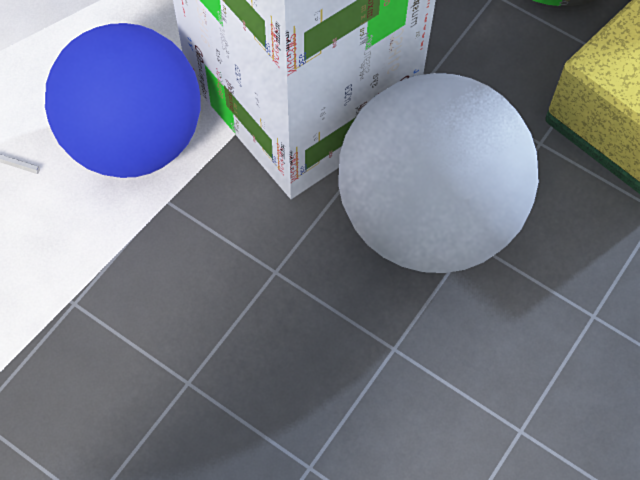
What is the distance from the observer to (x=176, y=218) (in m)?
0.41

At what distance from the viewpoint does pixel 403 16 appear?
36.1cm

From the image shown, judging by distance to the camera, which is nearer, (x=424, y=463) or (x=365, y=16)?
(x=365, y=16)

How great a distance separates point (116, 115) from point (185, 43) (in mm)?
54

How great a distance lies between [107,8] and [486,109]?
0.18 metres

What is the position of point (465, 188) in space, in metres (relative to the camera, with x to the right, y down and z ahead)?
(0.047, -0.017, 0.348)

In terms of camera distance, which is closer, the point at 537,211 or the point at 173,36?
the point at 537,211

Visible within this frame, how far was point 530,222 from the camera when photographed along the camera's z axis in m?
0.41

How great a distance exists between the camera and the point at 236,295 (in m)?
0.40

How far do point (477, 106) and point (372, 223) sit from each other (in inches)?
2.04

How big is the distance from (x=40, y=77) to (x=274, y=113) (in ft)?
0.40

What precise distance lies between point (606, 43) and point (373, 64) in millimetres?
93

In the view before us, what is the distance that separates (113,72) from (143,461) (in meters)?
0.13

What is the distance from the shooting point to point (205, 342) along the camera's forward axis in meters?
0.39

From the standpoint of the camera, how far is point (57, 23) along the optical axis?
1.480 ft

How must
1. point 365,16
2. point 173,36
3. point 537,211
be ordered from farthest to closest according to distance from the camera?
point 173,36 > point 537,211 > point 365,16

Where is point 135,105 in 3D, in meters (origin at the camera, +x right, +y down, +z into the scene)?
(-0.064, -0.047, 0.375)

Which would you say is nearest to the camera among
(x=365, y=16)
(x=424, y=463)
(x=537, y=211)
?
(x=365, y=16)

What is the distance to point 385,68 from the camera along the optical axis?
0.38 meters

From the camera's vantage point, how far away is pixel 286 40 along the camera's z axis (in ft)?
1.06

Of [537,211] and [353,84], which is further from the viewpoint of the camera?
[537,211]

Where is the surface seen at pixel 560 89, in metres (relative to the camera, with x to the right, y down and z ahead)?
(0.091, -0.057, 0.409)

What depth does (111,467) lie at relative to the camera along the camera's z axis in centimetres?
37.0
